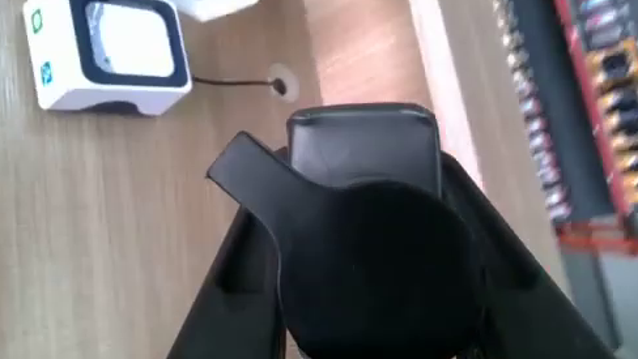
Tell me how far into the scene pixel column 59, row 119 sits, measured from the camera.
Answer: 36.5 cm
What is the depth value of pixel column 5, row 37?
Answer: 34.8 cm
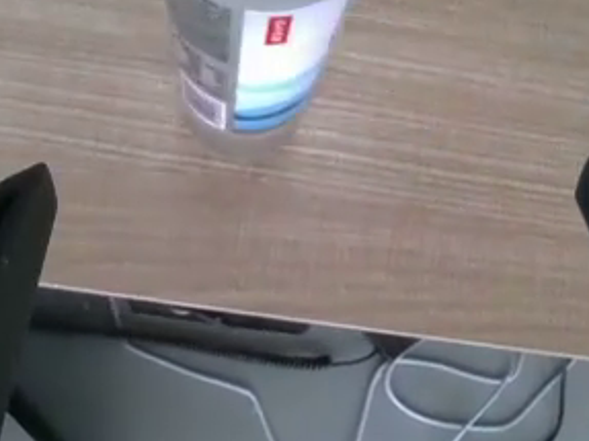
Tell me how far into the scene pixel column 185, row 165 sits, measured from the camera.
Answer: 31.1 cm
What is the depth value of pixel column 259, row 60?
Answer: 18.9 cm
